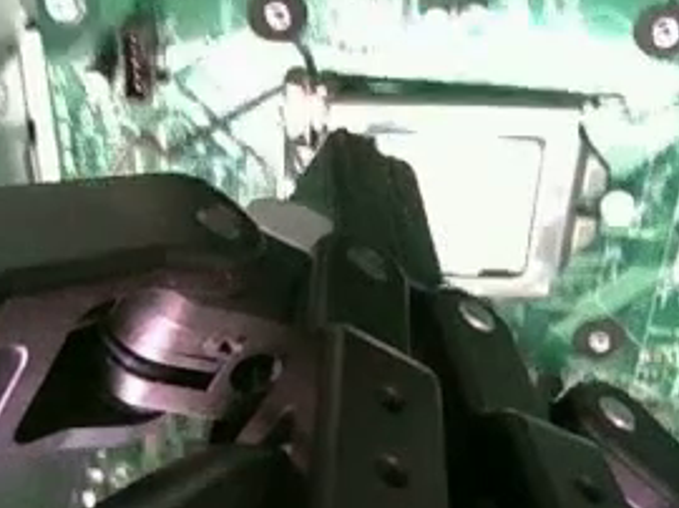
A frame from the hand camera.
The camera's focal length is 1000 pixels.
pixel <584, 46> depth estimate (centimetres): 19.8
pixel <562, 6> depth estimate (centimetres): 19.4
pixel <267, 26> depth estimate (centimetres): 19.9
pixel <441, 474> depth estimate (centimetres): 8.7
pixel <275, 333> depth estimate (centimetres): 11.5
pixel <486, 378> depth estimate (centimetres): 11.5
